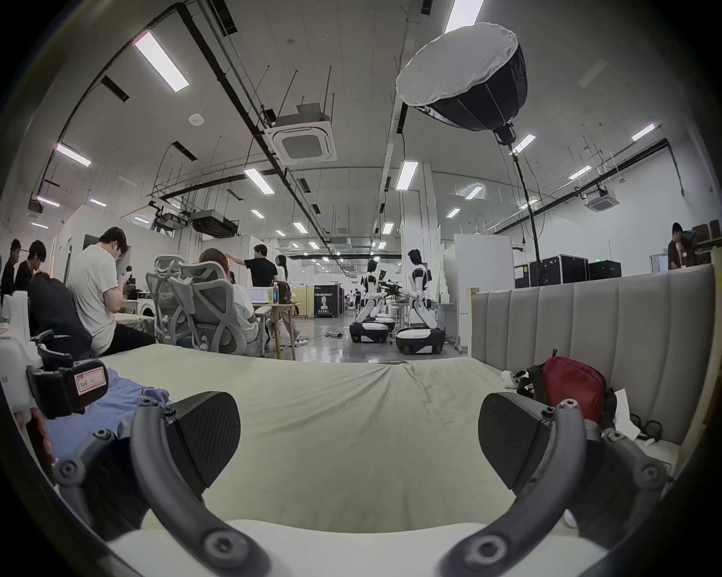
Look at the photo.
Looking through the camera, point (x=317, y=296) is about 7.7 metres away.
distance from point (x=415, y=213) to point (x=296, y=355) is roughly 5.2 metres
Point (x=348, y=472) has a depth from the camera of 0.3 metres.
